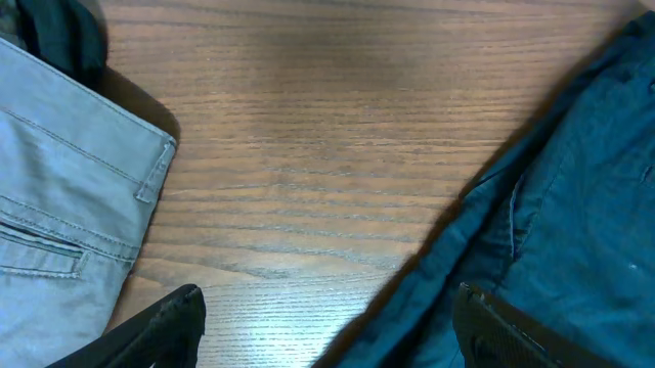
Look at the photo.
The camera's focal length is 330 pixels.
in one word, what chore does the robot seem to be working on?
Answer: laundry
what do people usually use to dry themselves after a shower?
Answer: a towel
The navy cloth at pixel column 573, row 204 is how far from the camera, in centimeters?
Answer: 23.5 centimeters
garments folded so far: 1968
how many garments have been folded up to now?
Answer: 1968 garments
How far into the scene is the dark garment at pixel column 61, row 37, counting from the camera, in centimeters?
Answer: 21.6 centimeters
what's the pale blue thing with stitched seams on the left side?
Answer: it's a piece of denim clothing.
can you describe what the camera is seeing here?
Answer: a wooden surface seen from above, with a light blue denim garment on the left and a dark navy one on the right. a bit of dark fabric shows in the top left corner, and two black gripper fingers poke in at the bottom.
